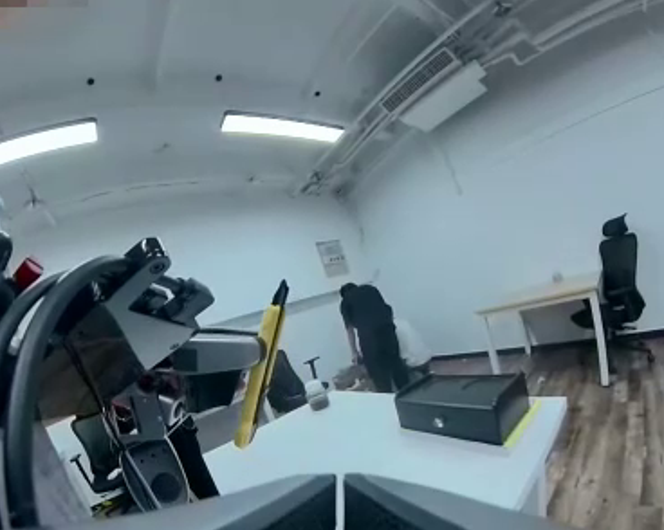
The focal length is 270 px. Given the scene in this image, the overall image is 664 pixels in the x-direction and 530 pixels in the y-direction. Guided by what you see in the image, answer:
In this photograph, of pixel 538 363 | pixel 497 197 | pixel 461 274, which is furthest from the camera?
pixel 461 274

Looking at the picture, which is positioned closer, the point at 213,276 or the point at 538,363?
the point at 538,363

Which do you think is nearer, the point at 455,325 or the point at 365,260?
the point at 455,325

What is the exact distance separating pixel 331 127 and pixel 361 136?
0.86 m

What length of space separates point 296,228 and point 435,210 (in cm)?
178.6

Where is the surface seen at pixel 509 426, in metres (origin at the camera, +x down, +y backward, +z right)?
(0.260, -0.358, 0.309)

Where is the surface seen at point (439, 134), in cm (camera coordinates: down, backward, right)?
(-160.4, -314.1, 124.1)

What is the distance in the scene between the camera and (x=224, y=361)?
201 mm

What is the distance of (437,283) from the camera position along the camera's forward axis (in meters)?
3.37

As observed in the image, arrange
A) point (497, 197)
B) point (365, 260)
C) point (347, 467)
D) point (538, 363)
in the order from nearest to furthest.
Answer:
point (347, 467)
point (538, 363)
point (497, 197)
point (365, 260)

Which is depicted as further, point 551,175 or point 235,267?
point 235,267

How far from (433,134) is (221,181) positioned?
2508mm

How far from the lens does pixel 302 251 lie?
11.954 ft

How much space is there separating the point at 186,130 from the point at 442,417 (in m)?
3.03

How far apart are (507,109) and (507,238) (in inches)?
53.58

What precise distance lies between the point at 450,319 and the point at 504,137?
7.156 ft

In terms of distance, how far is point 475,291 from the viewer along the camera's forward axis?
2.97 meters

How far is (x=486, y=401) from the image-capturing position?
38.5cm

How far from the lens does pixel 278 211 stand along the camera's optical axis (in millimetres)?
3658

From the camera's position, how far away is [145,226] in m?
2.69

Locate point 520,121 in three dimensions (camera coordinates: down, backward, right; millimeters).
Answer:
(-1542, -2394, 1833)

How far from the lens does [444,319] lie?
331.3 cm

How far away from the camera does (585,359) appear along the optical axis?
175.5 cm
